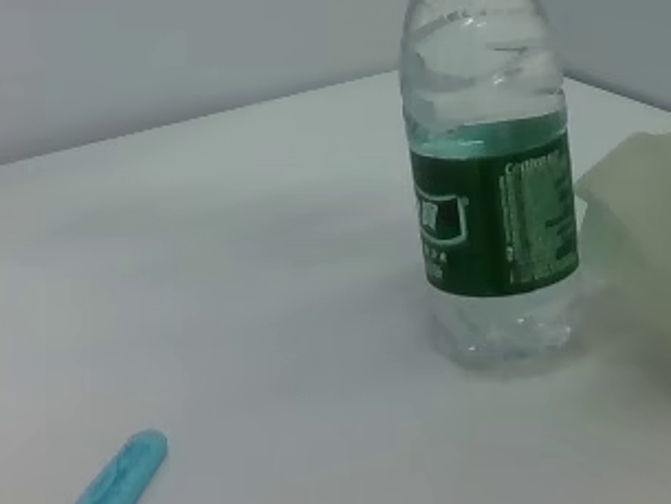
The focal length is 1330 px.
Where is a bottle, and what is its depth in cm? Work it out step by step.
Pixel: (482, 80)
Edges: (408, 126), (563, 109)
Size in pixels = sqrt((563 - 408)**2 + (126 - 109)**2) = 156 px
Physical size ~ 5.7 cm
Depth = focal length * physical size / size in pixels = 1330 * 5.7 / 156 = 48.6 cm
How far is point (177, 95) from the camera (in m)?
0.88
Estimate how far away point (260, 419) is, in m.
0.48
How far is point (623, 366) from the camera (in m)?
0.49
